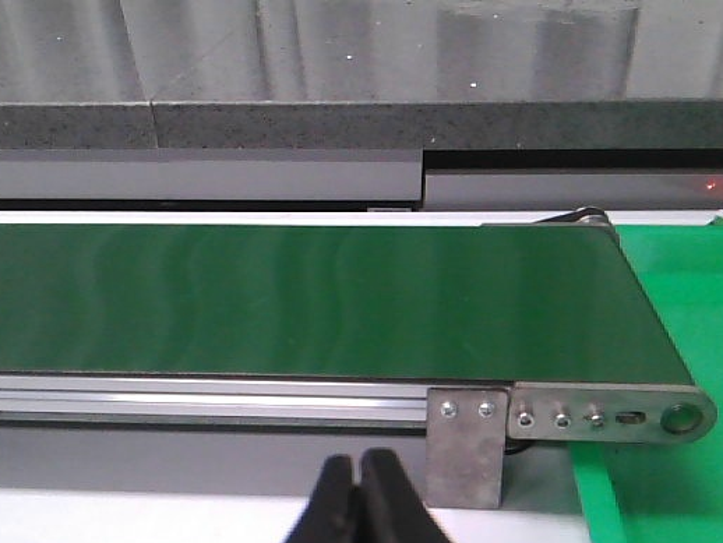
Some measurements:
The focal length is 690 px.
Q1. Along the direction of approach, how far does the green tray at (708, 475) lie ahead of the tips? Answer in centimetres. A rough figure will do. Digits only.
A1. 18

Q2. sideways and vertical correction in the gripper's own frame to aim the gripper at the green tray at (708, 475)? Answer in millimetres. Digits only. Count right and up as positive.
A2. 161, -111

